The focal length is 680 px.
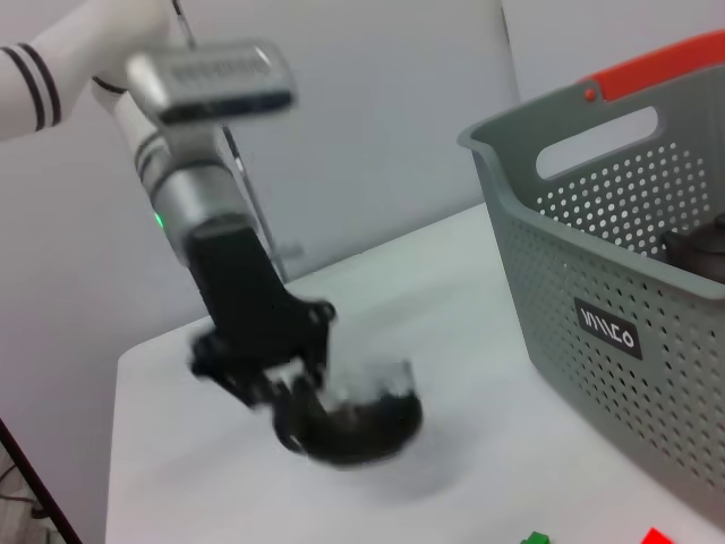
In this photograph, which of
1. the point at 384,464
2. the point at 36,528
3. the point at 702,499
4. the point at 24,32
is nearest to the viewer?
the point at 702,499

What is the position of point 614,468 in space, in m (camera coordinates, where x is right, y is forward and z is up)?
(0.150, 0.425, -0.119)

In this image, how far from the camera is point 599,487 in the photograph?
416 mm

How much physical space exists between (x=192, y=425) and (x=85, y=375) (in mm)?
308

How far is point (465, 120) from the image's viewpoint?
88.0 cm

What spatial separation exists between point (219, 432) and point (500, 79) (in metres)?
0.56

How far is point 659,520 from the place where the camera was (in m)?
0.38

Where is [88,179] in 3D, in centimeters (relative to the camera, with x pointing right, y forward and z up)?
(-31.8, 78.2, 10.7)

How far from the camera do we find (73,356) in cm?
85.2

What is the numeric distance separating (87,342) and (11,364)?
9.1 centimetres

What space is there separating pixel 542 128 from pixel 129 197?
49.4 cm

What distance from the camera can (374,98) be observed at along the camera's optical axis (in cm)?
83.6

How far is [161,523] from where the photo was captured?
514 mm

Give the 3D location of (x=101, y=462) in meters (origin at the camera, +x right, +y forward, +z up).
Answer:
(-0.353, 0.911, -0.248)

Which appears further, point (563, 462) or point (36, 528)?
point (36, 528)

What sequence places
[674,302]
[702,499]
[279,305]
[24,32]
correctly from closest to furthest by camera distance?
[674,302] → [702,499] → [279,305] → [24,32]

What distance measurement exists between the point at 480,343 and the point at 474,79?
1.335 feet

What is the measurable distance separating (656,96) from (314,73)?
402 millimetres

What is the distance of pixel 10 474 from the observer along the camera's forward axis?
1.76 meters

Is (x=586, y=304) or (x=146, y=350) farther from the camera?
(x=146, y=350)

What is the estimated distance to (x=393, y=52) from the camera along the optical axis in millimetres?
824

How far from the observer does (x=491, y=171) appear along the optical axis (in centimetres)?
43.4

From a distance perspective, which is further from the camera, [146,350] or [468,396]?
[146,350]
